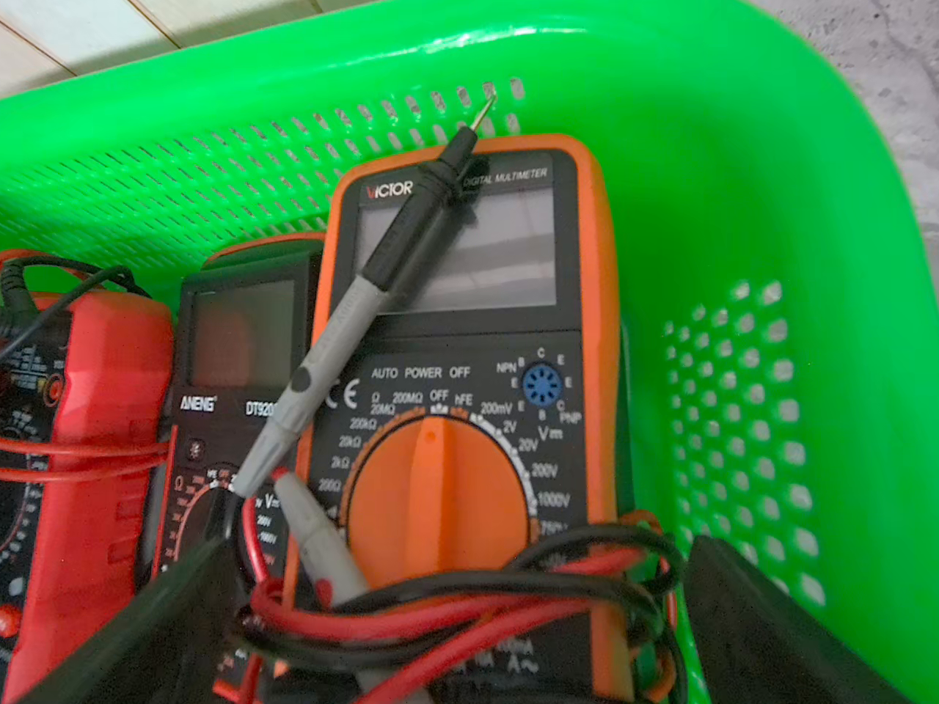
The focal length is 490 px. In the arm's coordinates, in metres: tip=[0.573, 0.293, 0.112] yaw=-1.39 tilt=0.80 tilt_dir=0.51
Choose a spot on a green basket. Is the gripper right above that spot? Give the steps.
Green basket: pixel (549, 9)
Where the gripper would land: (467, 570)
Gap right in the image ≈ 0.021 m
Gap up in the image ≈ 0.111 m
Image right, in the arm's axes = (cos(yaw), sin(yaw)) = (cos(-1.39), sin(-1.39)) = (0.180, -0.984)
Image up, in the arm's axes = (-sin(yaw), cos(yaw)) = (0.984, 0.180)
Move = gap right * image right + gap up * image up = 0.021 * (0.180, -0.984) + 0.111 * (0.984, 0.180) = (0.113, -0.001) m
Goal = tip + move = (0.573, 0.293) + (0.113, -0.001) = (0.686, 0.292) m
Distance to move = sqrt(0.113^2 + (-0.001)^2) = 0.113 m
Lined up (within 0.02 m)? 0.113 >= 0.02, so no
